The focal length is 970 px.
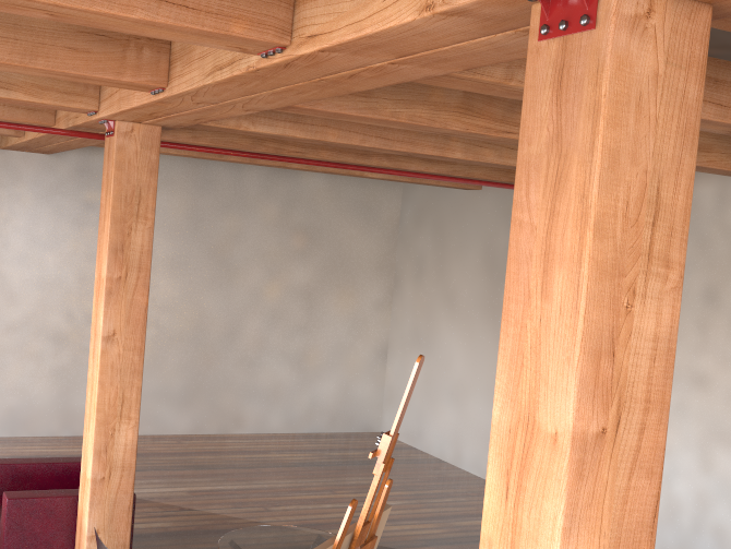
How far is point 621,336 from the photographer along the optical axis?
220 centimetres

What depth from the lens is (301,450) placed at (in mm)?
11021

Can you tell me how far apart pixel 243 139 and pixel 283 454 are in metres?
4.19

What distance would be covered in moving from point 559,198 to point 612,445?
57cm

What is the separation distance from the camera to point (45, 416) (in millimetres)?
10460

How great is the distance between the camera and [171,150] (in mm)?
9139

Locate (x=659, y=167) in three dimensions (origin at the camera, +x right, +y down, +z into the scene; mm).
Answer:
(658, -240, 2210)

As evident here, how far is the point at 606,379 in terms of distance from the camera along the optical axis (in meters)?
2.19

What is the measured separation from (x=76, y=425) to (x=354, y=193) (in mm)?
4331

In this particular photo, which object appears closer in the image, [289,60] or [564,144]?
[564,144]

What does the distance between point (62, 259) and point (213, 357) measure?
6.92ft

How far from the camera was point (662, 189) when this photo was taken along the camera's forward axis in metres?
2.22

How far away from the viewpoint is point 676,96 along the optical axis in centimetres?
222

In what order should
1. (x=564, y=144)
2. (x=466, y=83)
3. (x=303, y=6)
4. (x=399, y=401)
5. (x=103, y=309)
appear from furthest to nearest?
(x=399, y=401) > (x=103, y=309) > (x=466, y=83) > (x=303, y=6) > (x=564, y=144)

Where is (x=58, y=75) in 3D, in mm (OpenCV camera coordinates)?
(-1456, -942, 4527)

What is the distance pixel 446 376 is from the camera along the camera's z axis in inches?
443

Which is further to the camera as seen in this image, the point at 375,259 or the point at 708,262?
the point at 375,259

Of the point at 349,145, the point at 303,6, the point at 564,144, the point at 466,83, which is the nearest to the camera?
the point at 564,144

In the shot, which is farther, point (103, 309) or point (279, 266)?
point (279, 266)

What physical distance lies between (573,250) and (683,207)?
0.29 m

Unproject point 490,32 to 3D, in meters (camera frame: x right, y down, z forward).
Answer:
(0.34, -0.67, 2.71)

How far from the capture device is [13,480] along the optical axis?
701 centimetres

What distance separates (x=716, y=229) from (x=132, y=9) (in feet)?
20.0
